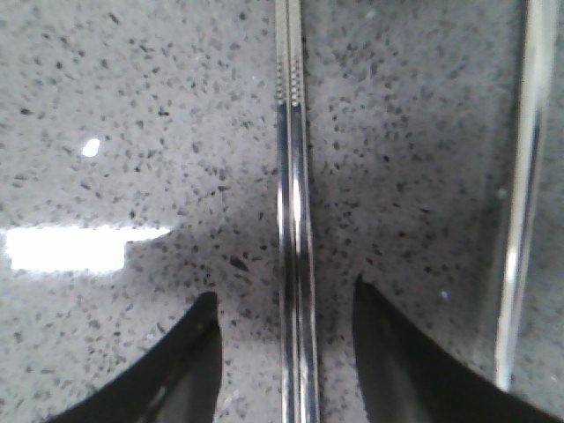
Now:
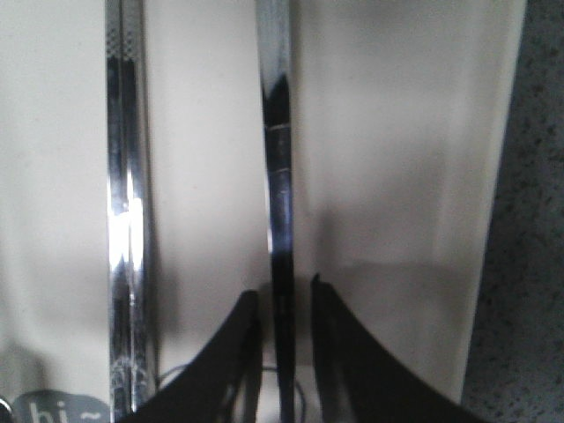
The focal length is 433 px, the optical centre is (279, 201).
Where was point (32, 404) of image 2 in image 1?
out of view
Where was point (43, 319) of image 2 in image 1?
out of view
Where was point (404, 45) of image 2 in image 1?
out of view
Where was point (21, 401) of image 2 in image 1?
out of view
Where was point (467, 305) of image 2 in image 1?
out of view
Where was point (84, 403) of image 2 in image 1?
out of view
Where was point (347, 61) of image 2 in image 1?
out of view
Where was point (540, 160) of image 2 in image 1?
out of view
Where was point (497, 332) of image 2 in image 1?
out of view
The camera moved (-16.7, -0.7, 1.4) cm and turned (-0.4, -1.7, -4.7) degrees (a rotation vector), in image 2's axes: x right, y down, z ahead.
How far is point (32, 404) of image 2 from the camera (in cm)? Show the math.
In image 1: out of view, so can't triangulate
Depth by eye ≈ 13.2 cm
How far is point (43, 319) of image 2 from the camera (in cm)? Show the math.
In image 1: out of view, so can't triangulate
Depth by eye ≈ 12.7 cm
